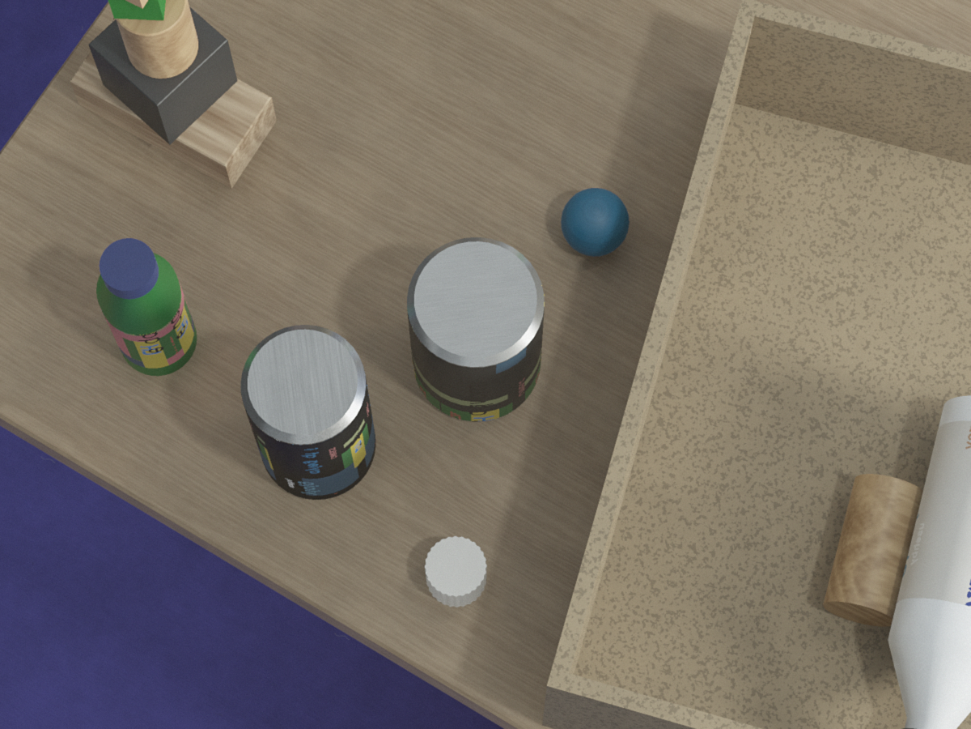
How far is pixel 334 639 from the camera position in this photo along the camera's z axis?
83.82 inches

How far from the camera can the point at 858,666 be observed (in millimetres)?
1336

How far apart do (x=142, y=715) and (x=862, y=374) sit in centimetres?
93.6

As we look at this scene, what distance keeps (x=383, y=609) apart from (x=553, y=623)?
3.76 inches

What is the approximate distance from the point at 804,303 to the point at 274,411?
1.098ft

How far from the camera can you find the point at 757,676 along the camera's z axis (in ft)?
4.378

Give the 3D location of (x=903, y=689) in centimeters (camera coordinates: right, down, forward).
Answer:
(22.3, 17.4, 128.7)

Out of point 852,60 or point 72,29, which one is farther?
point 72,29

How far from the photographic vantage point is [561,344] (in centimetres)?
139.8

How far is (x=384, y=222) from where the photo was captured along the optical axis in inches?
55.98

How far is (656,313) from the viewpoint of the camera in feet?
4.189

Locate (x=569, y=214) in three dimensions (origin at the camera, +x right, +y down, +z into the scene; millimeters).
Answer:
(48, -87, 1388)

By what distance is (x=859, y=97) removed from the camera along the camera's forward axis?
1387 mm

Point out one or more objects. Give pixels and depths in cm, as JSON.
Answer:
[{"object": "can", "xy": [476, 328], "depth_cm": 128.5}, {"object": "cap", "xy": [455, 571], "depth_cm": 132.8}]

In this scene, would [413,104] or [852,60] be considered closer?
[852,60]

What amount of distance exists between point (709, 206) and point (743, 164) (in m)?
0.034

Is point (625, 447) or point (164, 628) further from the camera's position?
point (164, 628)

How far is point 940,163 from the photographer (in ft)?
4.689
